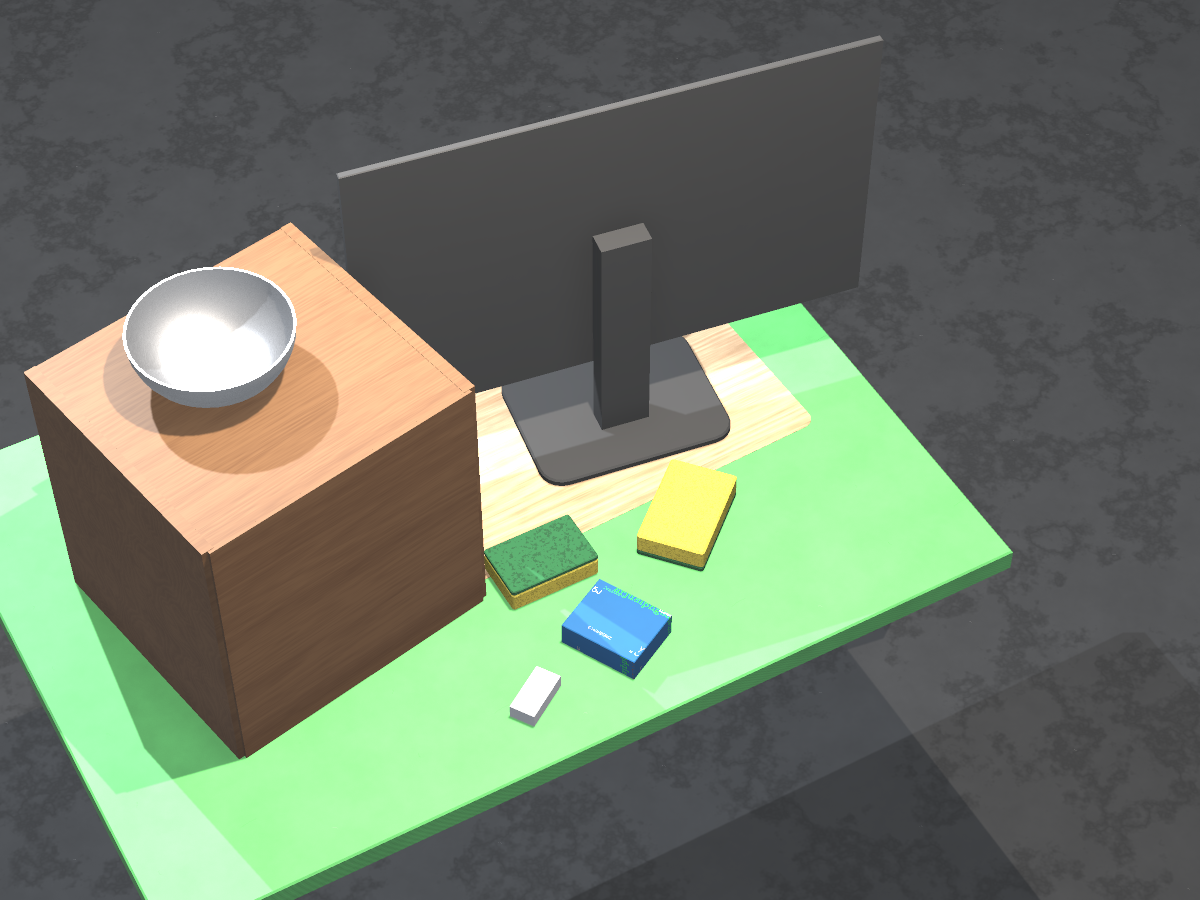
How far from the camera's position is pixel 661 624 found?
2655 mm

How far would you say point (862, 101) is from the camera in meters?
2.669

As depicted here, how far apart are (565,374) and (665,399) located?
0.381ft

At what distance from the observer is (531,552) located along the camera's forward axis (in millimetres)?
2716

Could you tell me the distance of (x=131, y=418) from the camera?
2450mm

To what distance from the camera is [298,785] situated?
256.4 centimetres

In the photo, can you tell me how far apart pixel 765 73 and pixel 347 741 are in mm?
777

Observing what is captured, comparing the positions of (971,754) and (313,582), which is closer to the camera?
(313,582)

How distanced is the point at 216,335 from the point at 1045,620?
5.580 feet

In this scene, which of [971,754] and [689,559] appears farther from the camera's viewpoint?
[971,754]

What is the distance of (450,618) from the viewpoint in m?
2.689

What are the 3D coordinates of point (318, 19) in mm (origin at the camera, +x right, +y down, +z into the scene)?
(-506, -773, 4723)

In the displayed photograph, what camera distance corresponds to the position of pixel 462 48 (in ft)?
15.323

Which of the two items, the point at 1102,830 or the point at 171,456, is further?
the point at 1102,830

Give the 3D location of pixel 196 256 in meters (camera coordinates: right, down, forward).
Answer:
(-0.664, -0.318, 4.327)

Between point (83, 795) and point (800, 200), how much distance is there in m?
1.479

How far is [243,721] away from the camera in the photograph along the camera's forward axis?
8.338ft

